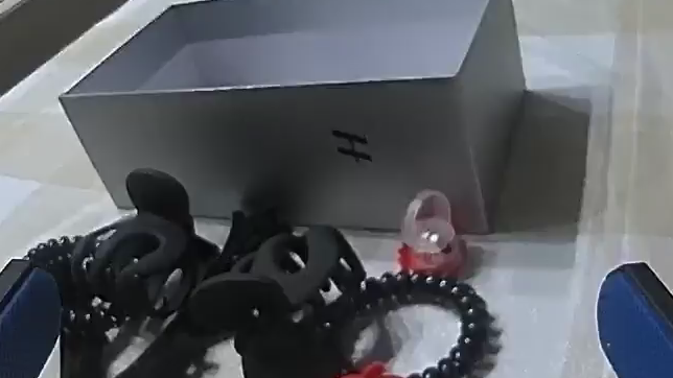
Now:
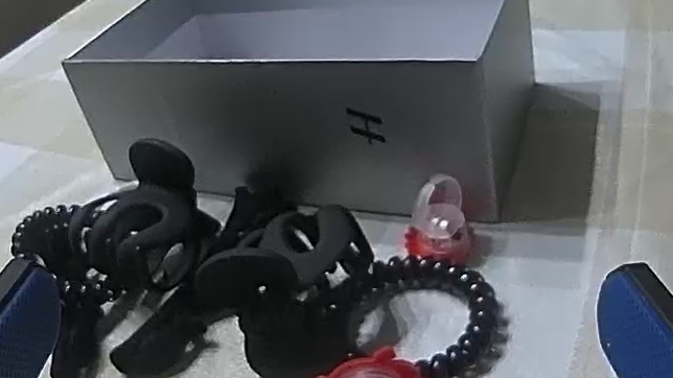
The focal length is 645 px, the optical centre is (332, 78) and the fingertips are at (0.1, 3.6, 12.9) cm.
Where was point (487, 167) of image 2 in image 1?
[474, 180]
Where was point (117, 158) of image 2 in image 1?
[116, 188]
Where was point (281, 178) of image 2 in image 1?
[276, 199]
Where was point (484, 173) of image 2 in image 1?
[471, 186]
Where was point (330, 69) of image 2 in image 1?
[317, 92]
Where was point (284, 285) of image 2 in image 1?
[277, 307]
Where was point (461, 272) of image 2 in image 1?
[452, 285]
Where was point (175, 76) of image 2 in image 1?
[168, 106]
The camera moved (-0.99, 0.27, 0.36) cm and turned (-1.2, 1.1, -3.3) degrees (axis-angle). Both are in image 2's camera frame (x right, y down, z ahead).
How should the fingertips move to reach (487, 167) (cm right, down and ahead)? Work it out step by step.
Match in image 1: (474, 180)
Lens distortion: small
Corrected for the turn = (474, 180) rotated by (1.2, -1.1, 3.3) degrees = (455, 173)
Disparity in x = 455 - 487 = -32 px
Pixels from centre = 455 - 332 = 123 px
Depth = (focal length · move right - pixels from centre · move ahead) / disparity = (645 · (-0.99) - 123 · 0.36) / (-32) = (-638.55 - 44.28) / (-32) = -682.83 / (-32) = 21.3 cm
Right of the camera = (x - centre x) · depth / focal length = (487 - 332) · 21.3 / 645 = 5.1 cm
Down from the camera = (y - centre y) · depth / focal length = (167 - 78) · 21.3 / 645 = 2.9 cm
From the fingertips = (right, down, depth) - fingertips = (5.1, 2.9, 21.3) - (0.1, 3.6, 12.9) = (5.0, -0.7, 8.4) cm
Is that point where the fingertips would close? no
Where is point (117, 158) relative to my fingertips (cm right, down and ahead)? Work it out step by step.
Match in image 1: (116, 188)
Lens distortion: small
Corrected for the turn = (116, 188) rotated by (1.2, -1.1, 3.3) degrees = (97, 162)
Disparity in x = 97 - 117 = -20 px
Pixels from centre = 97 - 332 = -235 px
Depth = (focal length · move right - pixels from centre · move ahead) / disparity = (645 · (-0.99) - (-235) · 0.36) / (-20) = (-638.55 - (-84.6)) / (-20) = -553.95 / (-20) = 27.7 cm
Right of the camera ≈ -9.7 cm
Down from the camera ≈ 3.6 cm
From the fingertips = (right, down, depth) - fingertips = (-9.7, 3.6, 27.7) - (0.1, 3.6, 12.9) = (-9.8, 0.0, 14.8) cm
Is that point where the fingertips would close? no
